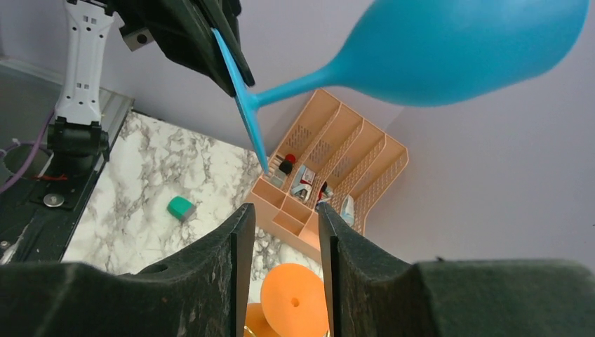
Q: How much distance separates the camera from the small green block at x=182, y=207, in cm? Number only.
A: 67.1
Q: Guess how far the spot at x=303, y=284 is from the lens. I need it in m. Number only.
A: 0.302
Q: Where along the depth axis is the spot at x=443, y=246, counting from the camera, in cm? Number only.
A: 72.2
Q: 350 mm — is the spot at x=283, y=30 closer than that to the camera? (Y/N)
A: N
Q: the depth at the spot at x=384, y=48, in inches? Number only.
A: 5.8
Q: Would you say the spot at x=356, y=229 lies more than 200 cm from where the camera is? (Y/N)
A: N
